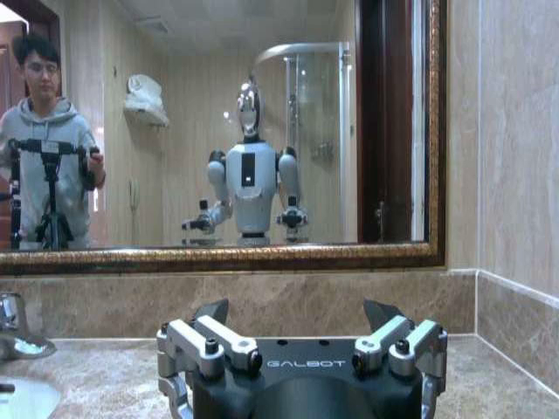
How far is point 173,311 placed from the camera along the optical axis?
0.735m

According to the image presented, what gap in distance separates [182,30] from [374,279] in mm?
2996

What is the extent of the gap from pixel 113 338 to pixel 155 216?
238.0 centimetres

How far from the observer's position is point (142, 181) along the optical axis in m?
2.736

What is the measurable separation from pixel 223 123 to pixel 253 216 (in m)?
1.836

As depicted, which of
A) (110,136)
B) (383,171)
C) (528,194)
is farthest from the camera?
(110,136)

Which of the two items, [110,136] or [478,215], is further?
[110,136]

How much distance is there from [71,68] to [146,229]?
1161 millimetres

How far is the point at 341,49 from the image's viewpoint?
2.332 metres

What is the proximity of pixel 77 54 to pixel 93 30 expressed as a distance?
19.0 centimetres

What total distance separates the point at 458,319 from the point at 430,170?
0.955 feet

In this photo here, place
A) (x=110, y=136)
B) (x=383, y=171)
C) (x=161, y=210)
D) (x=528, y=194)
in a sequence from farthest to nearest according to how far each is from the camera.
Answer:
(x=161, y=210) > (x=110, y=136) > (x=383, y=171) > (x=528, y=194)

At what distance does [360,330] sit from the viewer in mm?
722

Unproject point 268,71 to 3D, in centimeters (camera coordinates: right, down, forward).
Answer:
(-12.3, -102.8, 265.7)

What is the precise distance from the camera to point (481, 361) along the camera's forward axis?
0.607 m

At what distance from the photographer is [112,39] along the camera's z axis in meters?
2.303

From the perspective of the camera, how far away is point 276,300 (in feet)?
2.384

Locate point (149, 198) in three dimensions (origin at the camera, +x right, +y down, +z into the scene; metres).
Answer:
(-1.326, -0.145, 2.859)

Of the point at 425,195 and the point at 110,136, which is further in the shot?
the point at 110,136

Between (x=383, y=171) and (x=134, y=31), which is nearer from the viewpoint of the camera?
(x=383, y=171)

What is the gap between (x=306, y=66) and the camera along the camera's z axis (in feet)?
8.322

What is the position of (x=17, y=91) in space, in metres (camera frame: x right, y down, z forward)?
(-1.861, -0.673, 2.003)

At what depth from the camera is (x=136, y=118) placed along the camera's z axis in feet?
8.485
